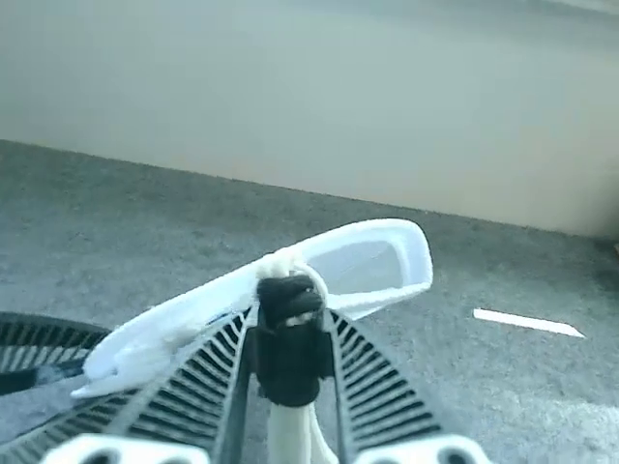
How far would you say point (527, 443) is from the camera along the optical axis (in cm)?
31.0

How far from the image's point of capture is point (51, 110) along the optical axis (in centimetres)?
50.5

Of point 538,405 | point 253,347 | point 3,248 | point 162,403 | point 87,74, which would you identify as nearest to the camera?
point 162,403

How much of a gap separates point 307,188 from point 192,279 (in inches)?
7.95

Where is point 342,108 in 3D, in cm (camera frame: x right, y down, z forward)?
(2.4, -13.6, 48.1)

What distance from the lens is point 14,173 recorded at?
50.7 cm

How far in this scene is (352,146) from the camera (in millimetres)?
507

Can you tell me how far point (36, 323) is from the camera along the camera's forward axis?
0.505 feet

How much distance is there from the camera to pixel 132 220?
1.519 feet

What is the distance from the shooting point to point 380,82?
0.461 m

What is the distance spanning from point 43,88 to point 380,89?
37.5 centimetres

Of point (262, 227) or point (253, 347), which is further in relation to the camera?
point (262, 227)

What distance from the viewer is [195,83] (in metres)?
0.472

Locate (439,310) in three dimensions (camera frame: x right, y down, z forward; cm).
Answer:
(11.1, 7.4, 40.9)

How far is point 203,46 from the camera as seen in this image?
448 mm

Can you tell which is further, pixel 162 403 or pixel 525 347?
pixel 525 347

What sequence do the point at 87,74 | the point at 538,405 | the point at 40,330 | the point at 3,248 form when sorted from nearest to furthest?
the point at 40,330 → the point at 538,405 → the point at 3,248 → the point at 87,74

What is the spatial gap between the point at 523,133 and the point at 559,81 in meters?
0.061

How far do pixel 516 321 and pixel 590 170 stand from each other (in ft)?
0.701

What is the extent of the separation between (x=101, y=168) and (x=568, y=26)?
0.532 meters

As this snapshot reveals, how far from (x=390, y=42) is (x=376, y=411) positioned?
421 mm

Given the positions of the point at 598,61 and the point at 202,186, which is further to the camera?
the point at 202,186

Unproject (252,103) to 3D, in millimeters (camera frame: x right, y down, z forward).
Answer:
(-76, -142, 483)
